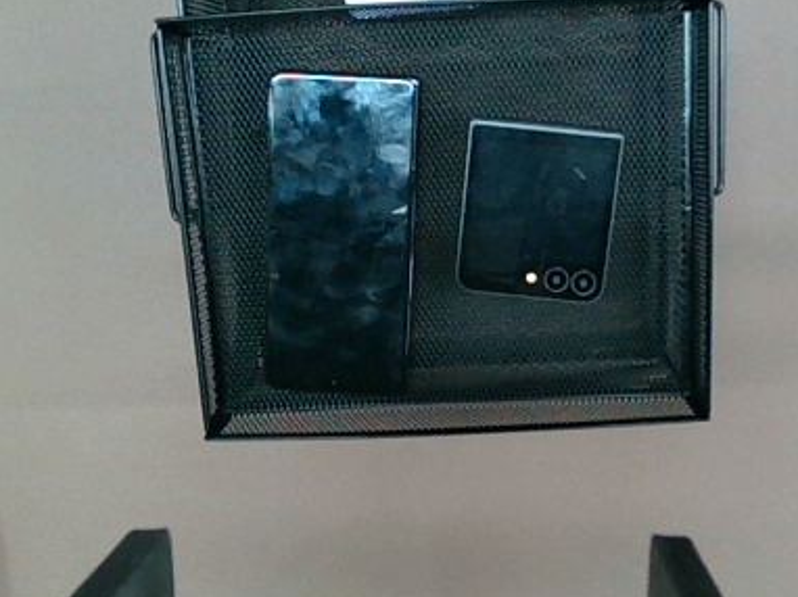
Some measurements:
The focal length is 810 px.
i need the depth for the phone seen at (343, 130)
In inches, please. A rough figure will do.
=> around 15 inches
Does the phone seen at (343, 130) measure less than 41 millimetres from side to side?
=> no
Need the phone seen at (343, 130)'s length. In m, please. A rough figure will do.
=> around 0.16 metres
